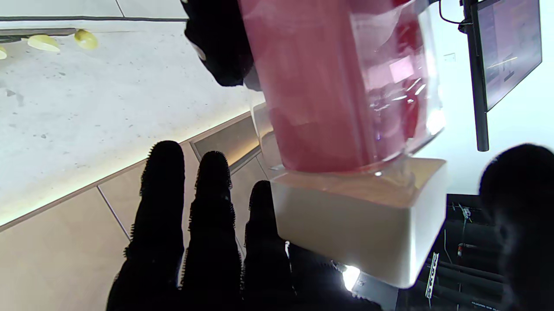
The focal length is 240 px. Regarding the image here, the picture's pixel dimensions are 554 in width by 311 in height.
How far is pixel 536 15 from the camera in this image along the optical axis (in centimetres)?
74.2

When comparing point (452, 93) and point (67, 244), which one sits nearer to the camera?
point (67, 244)

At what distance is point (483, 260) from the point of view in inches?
97.03

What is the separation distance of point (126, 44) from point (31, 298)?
1.781ft

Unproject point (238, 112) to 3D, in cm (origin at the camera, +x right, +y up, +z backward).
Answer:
(-10.5, 14.3, -80.5)

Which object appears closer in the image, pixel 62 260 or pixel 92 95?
pixel 62 260

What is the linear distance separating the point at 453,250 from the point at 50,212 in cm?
354.7

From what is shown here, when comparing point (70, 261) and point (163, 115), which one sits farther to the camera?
point (163, 115)

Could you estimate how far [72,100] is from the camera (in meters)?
0.467

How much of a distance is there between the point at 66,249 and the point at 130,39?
48.5cm

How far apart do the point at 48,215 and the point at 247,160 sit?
50.1cm

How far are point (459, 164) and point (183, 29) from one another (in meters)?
2.600

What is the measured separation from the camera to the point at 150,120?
1.892 feet

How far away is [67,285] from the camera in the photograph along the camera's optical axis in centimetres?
42.1

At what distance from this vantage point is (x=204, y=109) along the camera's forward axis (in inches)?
27.72

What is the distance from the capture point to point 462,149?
6.952ft

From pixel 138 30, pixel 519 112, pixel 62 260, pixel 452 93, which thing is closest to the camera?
pixel 62 260

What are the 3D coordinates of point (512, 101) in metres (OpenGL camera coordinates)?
(1.738, 0.381, -1.658)

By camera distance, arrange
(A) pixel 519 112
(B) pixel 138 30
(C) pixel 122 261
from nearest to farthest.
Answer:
(C) pixel 122 261, (B) pixel 138 30, (A) pixel 519 112

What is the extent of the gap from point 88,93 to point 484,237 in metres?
3.550

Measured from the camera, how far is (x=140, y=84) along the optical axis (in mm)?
576

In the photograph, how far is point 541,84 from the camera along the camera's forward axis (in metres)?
1.501

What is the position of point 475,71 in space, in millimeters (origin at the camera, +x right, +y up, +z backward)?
(567, 228, -639)
